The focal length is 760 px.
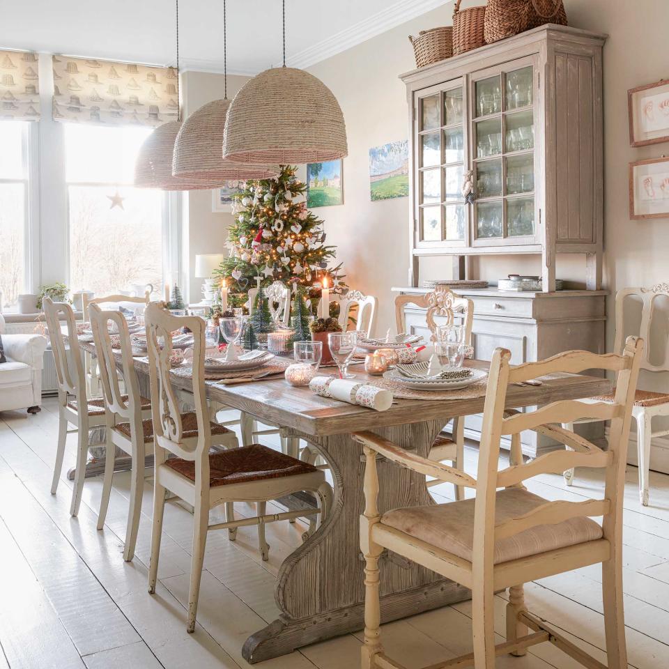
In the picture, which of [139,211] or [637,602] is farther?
[139,211]

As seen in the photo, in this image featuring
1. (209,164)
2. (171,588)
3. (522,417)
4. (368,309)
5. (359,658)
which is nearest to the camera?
(522,417)

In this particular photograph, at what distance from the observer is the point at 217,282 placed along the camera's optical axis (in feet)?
21.0

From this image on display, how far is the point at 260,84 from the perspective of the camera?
2.58 m

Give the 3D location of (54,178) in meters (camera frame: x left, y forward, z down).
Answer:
(2.50, 6.74, -1.39)

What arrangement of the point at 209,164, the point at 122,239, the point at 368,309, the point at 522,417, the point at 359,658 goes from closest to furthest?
1. the point at 522,417
2. the point at 359,658
3. the point at 209,164
4. the point at 368,309
5. the point at 122,239

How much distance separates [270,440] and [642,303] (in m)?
2.29

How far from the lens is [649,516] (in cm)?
323

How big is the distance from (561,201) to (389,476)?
233 cm

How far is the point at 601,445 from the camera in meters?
4.25

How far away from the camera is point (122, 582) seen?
103 inches

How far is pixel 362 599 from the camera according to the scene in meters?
2.27

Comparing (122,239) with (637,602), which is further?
(122,239)

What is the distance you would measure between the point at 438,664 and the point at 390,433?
644 millimetres

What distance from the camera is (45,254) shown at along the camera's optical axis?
670cm

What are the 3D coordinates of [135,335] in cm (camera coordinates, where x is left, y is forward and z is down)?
(94, 358, 0)

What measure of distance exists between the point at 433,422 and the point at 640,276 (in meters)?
2.20

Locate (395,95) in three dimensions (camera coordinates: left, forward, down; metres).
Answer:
(-0.46, 5.67, -1.80)

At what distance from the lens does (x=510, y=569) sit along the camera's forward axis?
1.65 meters

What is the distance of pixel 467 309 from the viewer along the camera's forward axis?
3.38m

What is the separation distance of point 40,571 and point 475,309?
2662 millimetres

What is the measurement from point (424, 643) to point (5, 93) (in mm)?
5963

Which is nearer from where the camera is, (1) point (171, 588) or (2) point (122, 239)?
(1) point (171, 588)
